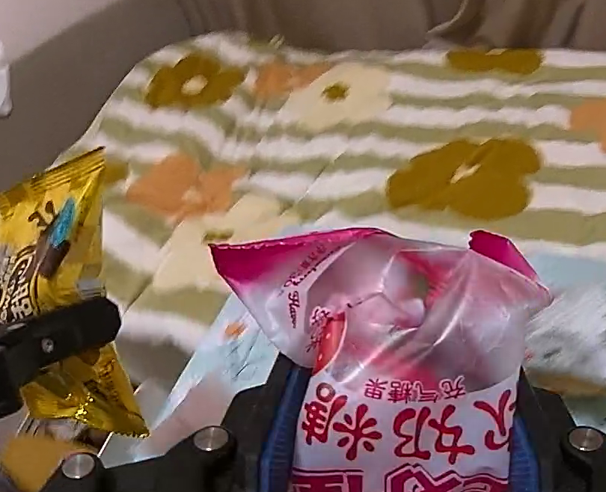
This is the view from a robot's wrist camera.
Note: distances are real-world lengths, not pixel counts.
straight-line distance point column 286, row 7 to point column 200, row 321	131.4 cm
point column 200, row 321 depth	64.9 cm
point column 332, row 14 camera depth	145.6 cm
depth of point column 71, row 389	17.3 cm
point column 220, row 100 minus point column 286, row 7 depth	-31.7 cm
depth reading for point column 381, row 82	111.0 cm
